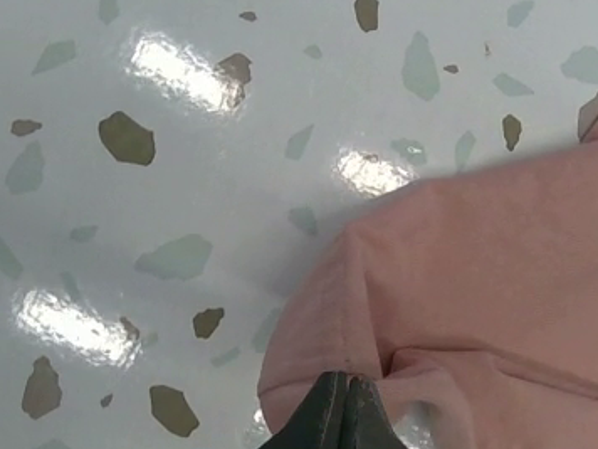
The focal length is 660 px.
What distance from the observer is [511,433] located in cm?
22.7

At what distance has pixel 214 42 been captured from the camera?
220 mm

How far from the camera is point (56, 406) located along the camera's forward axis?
0.224 m

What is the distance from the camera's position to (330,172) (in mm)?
226

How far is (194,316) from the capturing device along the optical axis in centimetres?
22.6

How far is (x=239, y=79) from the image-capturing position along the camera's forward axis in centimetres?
22.1

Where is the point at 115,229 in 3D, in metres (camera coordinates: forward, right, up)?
(0.222, -0.059, -0.002)

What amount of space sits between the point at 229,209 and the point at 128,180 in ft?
0.108

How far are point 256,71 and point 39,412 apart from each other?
0.133 meters

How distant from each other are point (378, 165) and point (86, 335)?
113 millimetres

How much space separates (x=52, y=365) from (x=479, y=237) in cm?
15.0

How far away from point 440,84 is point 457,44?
0.049ft

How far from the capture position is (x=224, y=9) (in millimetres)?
219

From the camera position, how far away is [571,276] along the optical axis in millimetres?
232

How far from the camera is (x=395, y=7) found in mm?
224

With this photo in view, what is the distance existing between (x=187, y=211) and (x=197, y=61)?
0.158 ft

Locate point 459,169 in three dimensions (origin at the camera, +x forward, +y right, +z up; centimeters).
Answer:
(23.0, 5.7, 2.0)

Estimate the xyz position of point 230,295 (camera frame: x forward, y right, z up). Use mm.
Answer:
(226, -23, -24)
